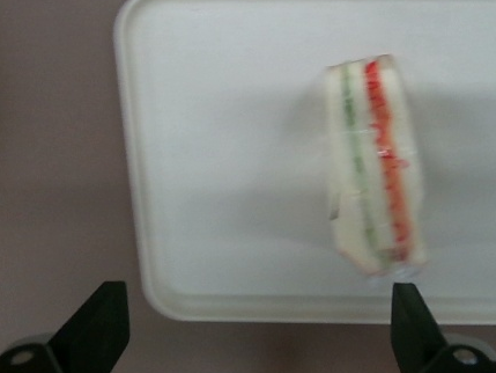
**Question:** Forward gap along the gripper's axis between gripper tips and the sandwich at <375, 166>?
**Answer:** 9.8 cm

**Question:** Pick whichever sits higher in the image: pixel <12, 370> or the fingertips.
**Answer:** the fingertips

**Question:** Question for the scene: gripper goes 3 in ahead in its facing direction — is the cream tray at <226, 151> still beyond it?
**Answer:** yes

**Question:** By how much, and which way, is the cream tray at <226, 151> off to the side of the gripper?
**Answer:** left: 4.1 cm

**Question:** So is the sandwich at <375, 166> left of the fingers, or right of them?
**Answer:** right

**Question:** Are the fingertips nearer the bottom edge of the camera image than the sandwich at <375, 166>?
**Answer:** yes

